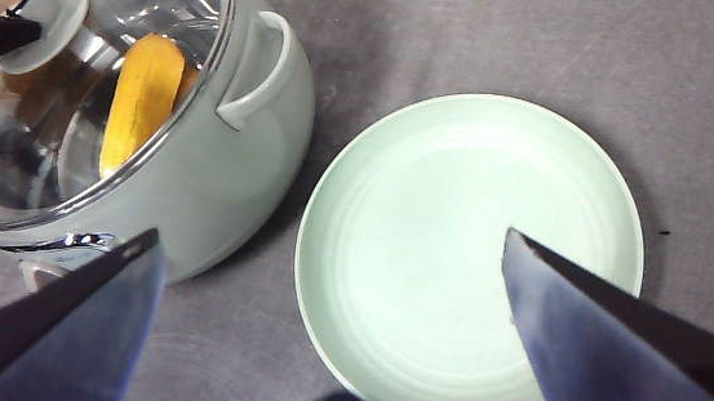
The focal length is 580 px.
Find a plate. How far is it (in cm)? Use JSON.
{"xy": [408, 215], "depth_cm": 38.0}
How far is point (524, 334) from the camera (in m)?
0.09
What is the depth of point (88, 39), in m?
0.45
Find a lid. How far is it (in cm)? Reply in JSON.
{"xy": [21, 120], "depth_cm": 43.6}
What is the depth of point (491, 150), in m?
0.38
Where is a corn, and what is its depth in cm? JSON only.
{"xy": [153, 65], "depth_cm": 43.9}
